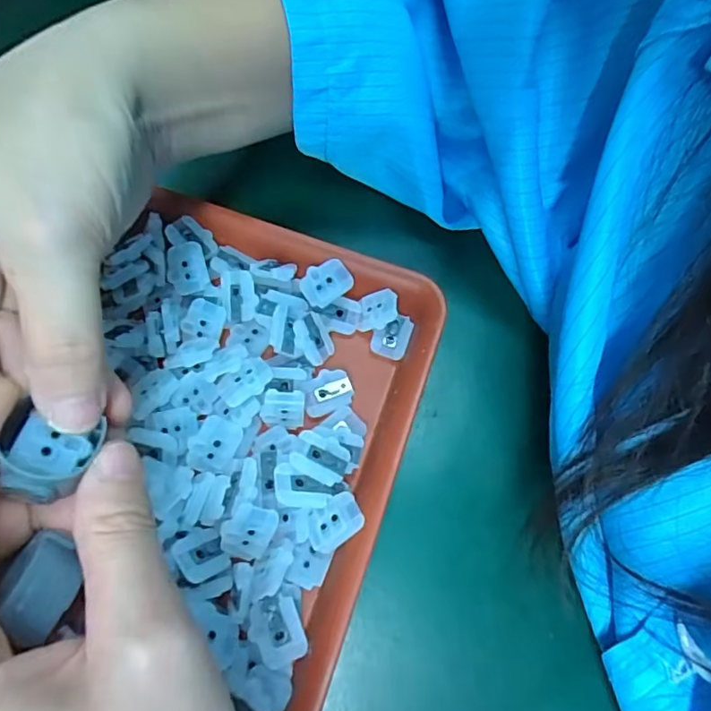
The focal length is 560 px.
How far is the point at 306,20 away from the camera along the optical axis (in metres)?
0.20

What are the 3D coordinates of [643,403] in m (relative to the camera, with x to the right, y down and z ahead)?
(0.092, 0.015, 0.178)

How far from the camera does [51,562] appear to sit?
140 millimetres

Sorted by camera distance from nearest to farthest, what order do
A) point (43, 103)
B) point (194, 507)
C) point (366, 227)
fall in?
point (43, 103) < point (194, 507) < point (366, 227)

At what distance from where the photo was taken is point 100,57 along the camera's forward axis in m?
0.15

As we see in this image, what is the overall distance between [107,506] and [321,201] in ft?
0.61

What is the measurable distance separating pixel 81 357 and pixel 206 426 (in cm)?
7.4

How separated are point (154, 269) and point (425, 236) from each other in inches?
5.13

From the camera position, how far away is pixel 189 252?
23.8 cm

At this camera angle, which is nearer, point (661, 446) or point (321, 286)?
point (661, 446)

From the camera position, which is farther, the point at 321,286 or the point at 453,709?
the point at 321,286

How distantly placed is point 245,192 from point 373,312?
0.09 meters

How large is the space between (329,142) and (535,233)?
0.10m

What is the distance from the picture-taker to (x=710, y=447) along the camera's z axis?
0.565 feet

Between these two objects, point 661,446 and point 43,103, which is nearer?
point 43,103

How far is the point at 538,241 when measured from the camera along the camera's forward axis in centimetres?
24.3

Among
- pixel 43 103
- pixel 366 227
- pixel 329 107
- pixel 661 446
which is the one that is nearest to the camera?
pixel 43 103

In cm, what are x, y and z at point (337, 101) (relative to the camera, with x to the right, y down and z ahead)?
(-0.7, -10.2, 21.8)

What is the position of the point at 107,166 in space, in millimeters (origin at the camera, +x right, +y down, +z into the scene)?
(-66, -51, 145)

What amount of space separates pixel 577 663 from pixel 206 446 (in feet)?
0.51

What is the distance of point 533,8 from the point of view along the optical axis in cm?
18.7

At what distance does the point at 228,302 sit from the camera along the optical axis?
0.24 metres

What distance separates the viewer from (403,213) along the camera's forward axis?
27.8cm
